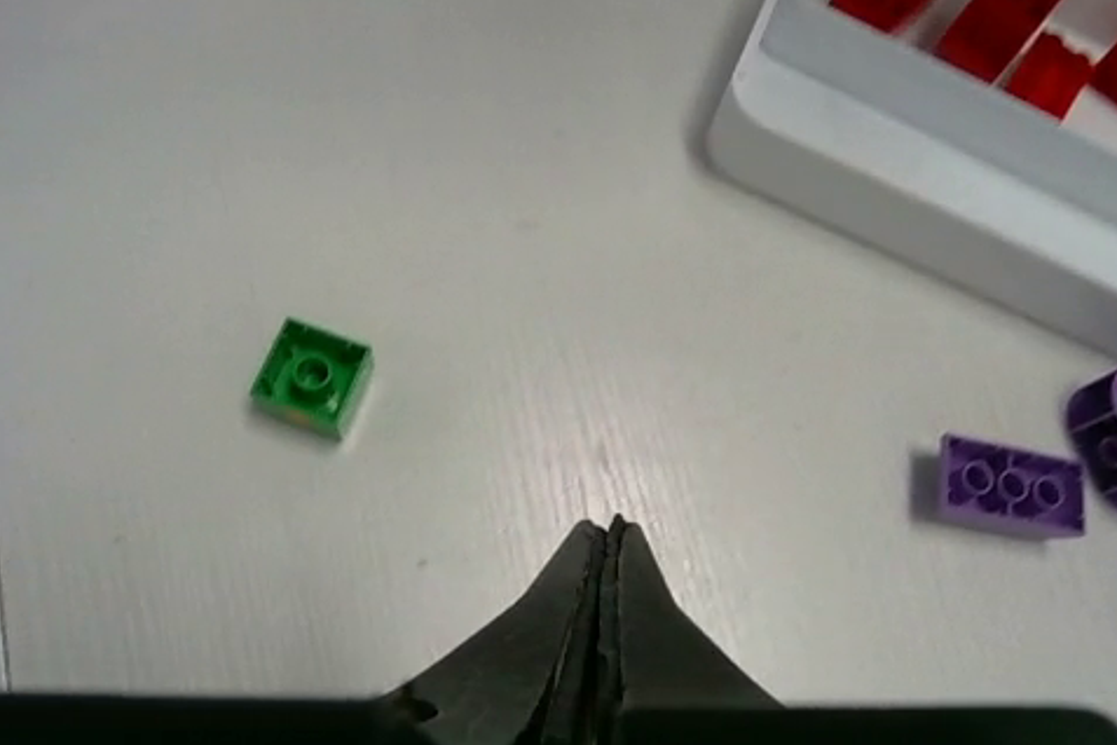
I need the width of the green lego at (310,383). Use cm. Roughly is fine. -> 4 centimetres
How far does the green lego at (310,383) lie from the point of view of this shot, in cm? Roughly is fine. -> 33 centimetres
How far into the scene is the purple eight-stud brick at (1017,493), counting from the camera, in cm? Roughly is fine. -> 37 centimetres
